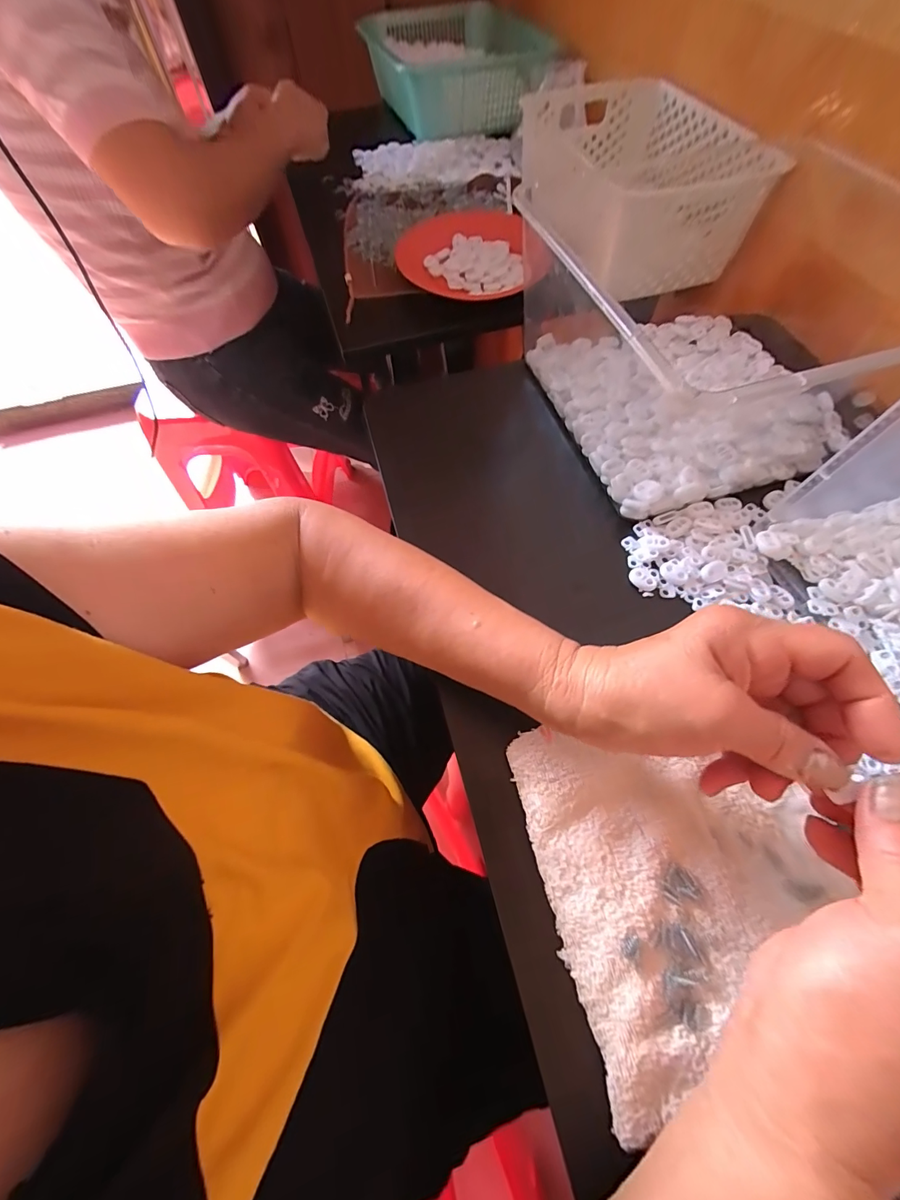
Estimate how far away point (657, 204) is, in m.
0.513
